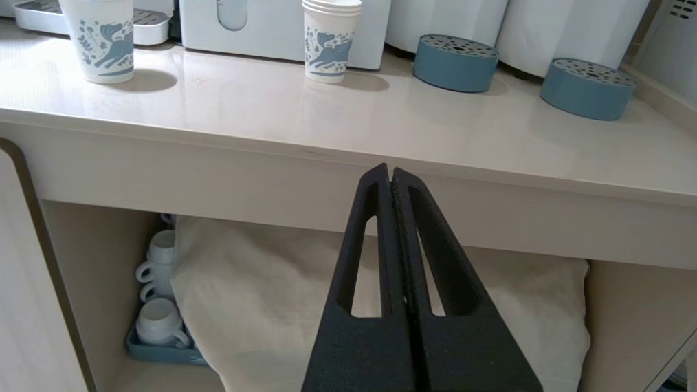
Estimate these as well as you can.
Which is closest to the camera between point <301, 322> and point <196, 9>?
Point <196, 9>
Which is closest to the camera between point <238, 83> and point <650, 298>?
Point <238, 83>
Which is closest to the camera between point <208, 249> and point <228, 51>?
Point <228, 51>
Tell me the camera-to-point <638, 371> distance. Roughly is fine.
Roughly 0.67 meters
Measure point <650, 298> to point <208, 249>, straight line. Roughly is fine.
Roughly 0.68 meters
